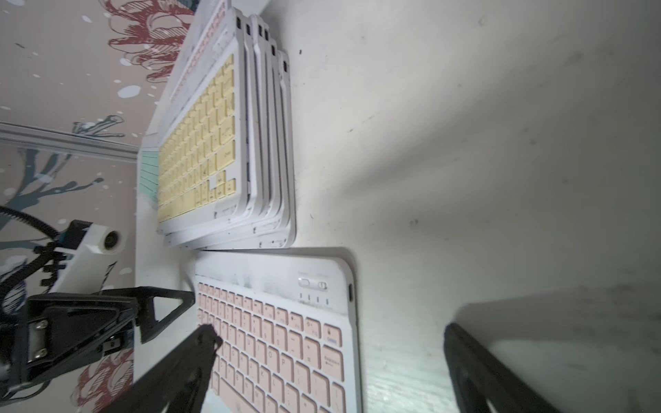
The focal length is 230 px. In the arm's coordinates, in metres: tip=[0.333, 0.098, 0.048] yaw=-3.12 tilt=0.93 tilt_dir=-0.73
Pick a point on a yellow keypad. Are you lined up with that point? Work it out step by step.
Yellow keypad: at (200, 150)
Going straight down, the gripper lands at: (378, 314)
Offset right in the picture ≈ -0.158 m
Offset up in the picture ≈ 0.108 m
Picture right, in the arm's axes = (cos(yaw), sin(yaw)) = (cos(-3.12), sin(-3.12)) = (-1.000, -0.022)
Picture up, in the arm's axes = (-sin(yaw), cos(yaw)) = (0.022, -1.000)
Move = offset right × picture right + offset up × picture up = -0.158 × (-1.000, -0.022) + 0.108 × (0.022, -1.000) = (0.160, -0.105) m
Target = tip + move = (0.333, 0.098) + (0.160, -0.105) = (0.493, -0.007) m
Distance to move = √(0.160² + (-0.105)²) = 0.191 m
Lined up (within 0.02 m)? 0.191 ≥ 0.02, so no
